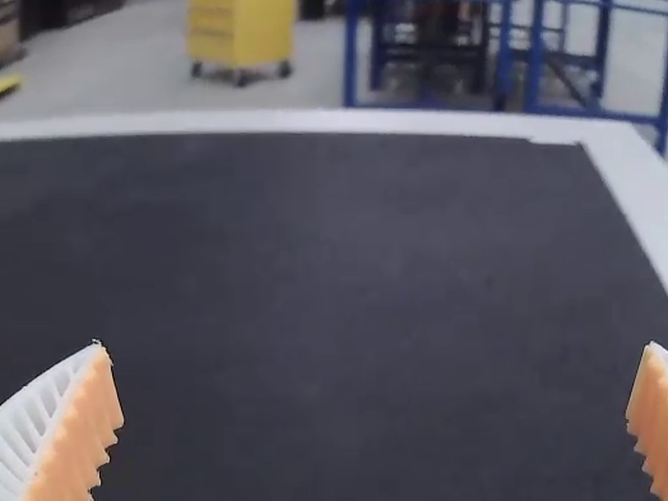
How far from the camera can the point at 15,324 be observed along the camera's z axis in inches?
21.51

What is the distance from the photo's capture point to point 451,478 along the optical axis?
386 millimetres

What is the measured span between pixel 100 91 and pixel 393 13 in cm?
204.7

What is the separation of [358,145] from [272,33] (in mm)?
3697

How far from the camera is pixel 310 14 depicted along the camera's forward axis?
5.866 m

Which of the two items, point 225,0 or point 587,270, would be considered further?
point 225,0

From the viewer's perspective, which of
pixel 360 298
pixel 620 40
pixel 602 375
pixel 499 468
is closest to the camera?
pixel 499 468

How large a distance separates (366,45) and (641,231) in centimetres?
422.8

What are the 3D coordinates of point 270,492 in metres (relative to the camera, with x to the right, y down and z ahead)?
(-0.037, 0.138, 0.380)

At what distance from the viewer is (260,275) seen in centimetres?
62.0

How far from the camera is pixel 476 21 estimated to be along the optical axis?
13.469 ft

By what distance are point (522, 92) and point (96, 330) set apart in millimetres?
3388

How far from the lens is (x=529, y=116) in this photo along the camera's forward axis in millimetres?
1104

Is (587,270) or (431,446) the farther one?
(587,270)

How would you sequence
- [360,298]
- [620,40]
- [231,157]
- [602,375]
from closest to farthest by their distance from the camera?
[602,375]
[360,298]
[231,157]
[620,40]

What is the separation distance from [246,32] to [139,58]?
1.396 metres

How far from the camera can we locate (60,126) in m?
1.152

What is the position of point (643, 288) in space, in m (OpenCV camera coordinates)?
(0.277, 0.034, 0.581)

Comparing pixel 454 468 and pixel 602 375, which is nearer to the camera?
pixel 454 468

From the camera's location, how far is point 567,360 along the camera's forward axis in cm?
48.9

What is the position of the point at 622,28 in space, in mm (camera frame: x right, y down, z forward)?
(2607, -2043, 5645)

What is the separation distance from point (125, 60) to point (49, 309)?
5.100 metres

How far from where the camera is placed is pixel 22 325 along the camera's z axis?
0.544 meters
